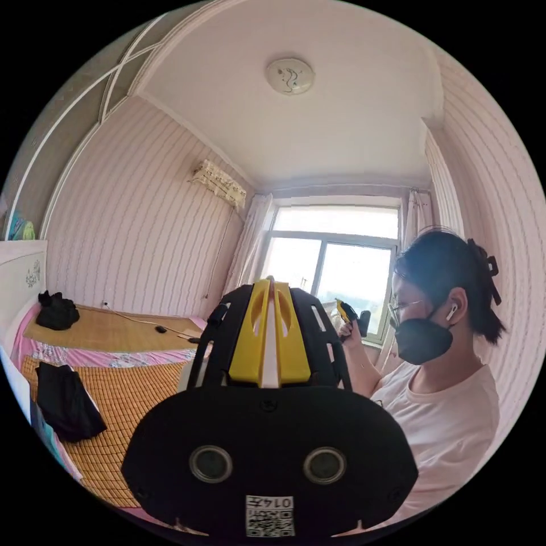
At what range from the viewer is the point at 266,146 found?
1.969 m

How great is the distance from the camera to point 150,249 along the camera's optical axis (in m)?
1.704

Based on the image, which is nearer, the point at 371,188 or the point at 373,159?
the point at 373,159

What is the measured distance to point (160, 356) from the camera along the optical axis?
1022mm

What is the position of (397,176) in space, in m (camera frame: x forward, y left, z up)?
(1.696, -1.831, 1.516)

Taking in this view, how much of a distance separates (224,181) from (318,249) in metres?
1.886

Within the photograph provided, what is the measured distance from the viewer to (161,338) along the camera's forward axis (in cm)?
132.5

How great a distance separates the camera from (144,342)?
3.601ft

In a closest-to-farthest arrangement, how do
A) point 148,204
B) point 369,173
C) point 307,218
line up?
point 148,204 < point 369,173 < point 307,218

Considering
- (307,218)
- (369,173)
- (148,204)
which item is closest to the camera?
(148,204)

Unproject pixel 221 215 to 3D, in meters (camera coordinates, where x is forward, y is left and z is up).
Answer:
(2.540, 0.922, 1.066)

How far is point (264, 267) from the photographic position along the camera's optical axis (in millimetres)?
2899

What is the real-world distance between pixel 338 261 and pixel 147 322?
2725 mm

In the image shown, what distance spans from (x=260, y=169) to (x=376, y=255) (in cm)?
245.3

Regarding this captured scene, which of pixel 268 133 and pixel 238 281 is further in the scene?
pixel 238 281

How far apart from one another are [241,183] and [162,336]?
2806 millimetres

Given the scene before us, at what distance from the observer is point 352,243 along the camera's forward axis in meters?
2.262

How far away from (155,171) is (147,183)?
201 mm

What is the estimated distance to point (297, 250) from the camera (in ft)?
9.059

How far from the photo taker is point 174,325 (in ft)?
5.841

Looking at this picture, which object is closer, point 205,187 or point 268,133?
point 268,133

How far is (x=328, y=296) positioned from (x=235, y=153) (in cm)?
279.6

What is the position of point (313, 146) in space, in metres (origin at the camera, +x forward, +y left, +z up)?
(1.793, -0.537, 1.864)
